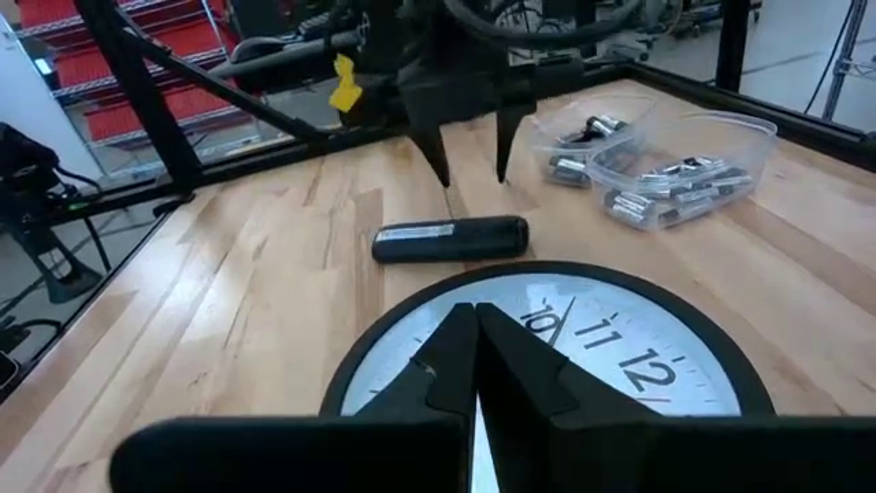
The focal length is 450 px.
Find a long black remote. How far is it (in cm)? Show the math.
Pixel: (479, 238)
Endpoints: (372, 247), (529, 235)
Size in the image = sqrt((529 - 372)^2 + (247 - 235)^2) = 157 px
Physical size: about 13.8 cm
Distance = focal length * physical size / size in the image = 450 * 13.8 / 157 = 39.6 cm
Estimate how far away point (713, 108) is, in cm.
53.0
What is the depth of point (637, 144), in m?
0.474
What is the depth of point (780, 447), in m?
0.035
